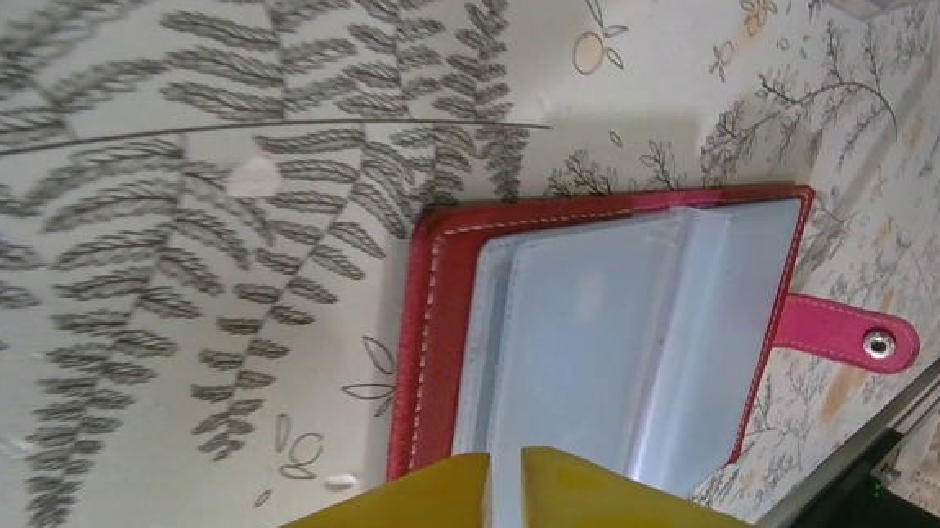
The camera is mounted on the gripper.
How far is the red card holder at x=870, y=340 displaced sideways from the gripper fingers?
(A) 12.8 cm to the right
(B) 12.8 cm to the left

(A) 12.8 cm to the right

if the hand moves 30 cm straight ahead, does it still fall short of the red card holder
(A) No
(B) Yes

(A) No

